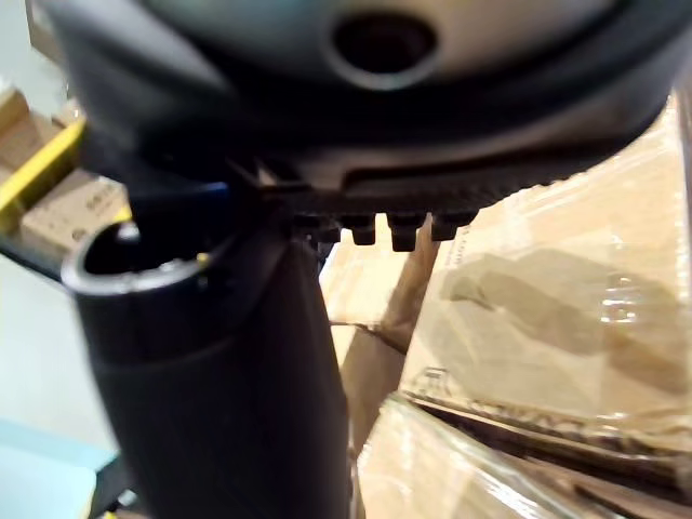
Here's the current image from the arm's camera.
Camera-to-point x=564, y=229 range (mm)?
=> about 136 millimetres
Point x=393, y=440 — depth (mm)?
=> about 158 millimetres
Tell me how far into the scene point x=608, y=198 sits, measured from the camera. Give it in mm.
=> about 129 millimetres
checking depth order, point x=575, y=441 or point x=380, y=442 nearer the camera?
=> point x=575, y=441
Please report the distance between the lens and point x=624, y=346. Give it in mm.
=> about 103 millimetres
